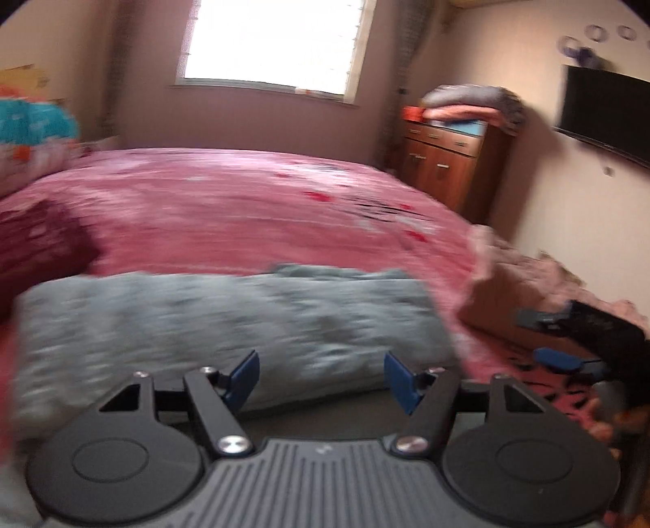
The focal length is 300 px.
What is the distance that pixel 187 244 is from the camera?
0.41m

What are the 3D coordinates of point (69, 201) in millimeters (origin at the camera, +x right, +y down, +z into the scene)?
(-565, -191, 478)

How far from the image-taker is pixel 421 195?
1002mm

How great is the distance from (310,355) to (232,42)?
96.77 inches

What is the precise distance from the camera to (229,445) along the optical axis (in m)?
0.06

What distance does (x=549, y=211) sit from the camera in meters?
1.23

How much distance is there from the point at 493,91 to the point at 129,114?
239.6 cm

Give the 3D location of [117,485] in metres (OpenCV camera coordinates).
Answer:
(-0.047, 0.045, 0.045)

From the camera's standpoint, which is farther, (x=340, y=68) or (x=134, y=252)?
(x=340, y=68)

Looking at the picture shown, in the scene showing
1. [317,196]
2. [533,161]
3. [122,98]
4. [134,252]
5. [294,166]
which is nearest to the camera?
[134,252]

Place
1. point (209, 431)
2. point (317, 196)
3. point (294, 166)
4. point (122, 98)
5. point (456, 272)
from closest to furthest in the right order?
point (209, 431)
point (456, 272)
point (317, 196)
point (294, 166)
point (122, 98)

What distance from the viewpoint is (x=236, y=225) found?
493 millimetres

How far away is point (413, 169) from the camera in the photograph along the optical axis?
201.9 cm

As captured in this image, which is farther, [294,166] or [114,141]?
[114,141]

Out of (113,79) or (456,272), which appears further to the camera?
(113,79)

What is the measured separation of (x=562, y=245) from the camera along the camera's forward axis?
3.830 ft

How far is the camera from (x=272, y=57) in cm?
181.4

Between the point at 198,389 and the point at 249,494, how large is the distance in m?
0.04

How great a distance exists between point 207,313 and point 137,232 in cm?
30.9

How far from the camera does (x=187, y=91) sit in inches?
67.54

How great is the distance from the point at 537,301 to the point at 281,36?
2.48m

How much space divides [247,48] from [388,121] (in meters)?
1.29

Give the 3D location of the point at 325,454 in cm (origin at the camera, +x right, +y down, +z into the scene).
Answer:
(0.0, 3.8, 6.2)
